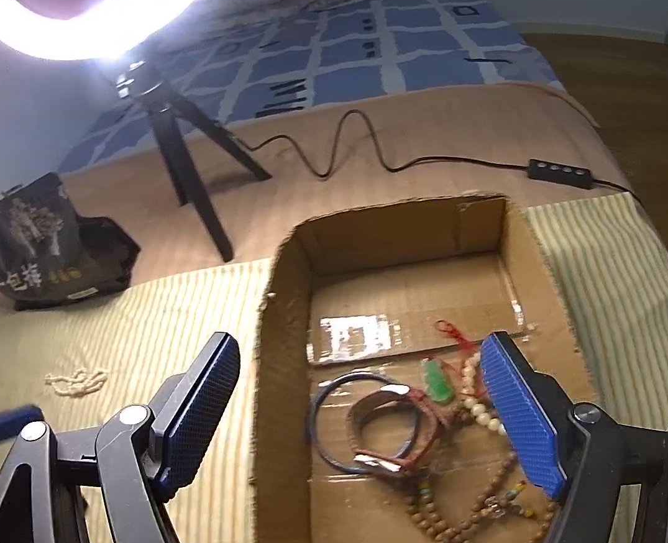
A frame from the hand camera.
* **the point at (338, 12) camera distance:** 0.812 m.
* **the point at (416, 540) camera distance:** 0.184 m.
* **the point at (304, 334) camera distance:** 0.277 m.
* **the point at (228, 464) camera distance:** 0.243 m.
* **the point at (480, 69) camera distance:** 0.499 m.
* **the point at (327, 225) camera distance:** 0.275 m.
